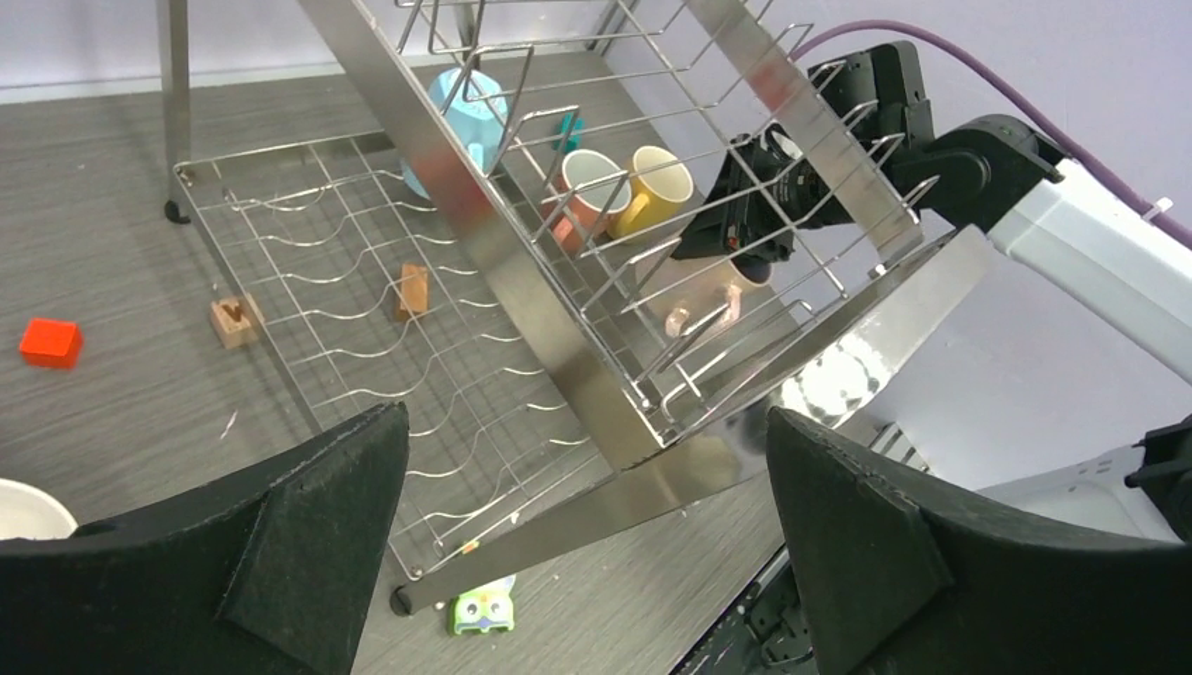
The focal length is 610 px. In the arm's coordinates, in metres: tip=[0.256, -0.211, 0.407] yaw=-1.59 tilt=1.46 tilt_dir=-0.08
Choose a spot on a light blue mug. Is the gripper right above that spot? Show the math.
Light blue mug: at (474, 123)
Where the gripper would land: (348, 626)
Error right in the picture ≈ 0.001 m
Error up in the picture ≈ 0.375 m
Picture right, in the arm's axes = (cos(yaw), sin(yaw)) = (cos(-1.59), sin(-1.59)) = (-0.019, -1.000)
Picture up, in the arm's axes = (-sin(yaw), cos(yaw)) = (1.000, -0.019)
Move = error right × picture right + error up × picture up = 0.001 × (-0.019, -1.000) + 0.375 × (1.000, -0.019) = (0.375, -0.008) m
Target = tip + move = (0.256, -0.211) + (0.375, -0.008) = (0.631, -0.219) m
Distance to move = √(0.375² + (-0.008)²) = 0.375 m
Lined up (within 0.02 m)? 0.375 ≥ 0.02, so no
